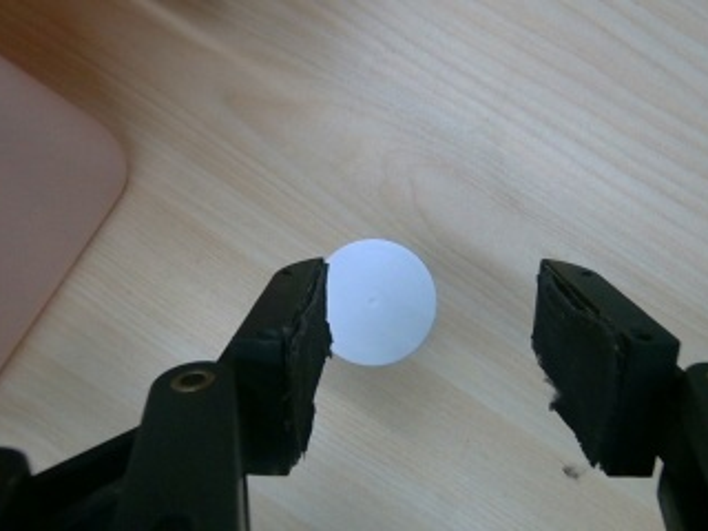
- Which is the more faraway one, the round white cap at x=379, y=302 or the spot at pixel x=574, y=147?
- The spot at pixel x=574, y=147.
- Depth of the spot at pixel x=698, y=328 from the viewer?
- Roughly 19.6 centimeters.
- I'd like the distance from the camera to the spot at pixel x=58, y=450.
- Roughly 20.9 centimeters.
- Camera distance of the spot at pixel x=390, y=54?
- Roughly 21.1 centimeters.
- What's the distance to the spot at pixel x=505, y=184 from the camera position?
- Roughly 20.5 centimeters.
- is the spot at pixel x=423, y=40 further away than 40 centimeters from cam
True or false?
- False.
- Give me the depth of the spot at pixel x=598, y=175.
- Roughly 20.2 centimeters.
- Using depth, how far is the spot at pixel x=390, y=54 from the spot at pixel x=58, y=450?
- Roughly 22.0 centimeters.
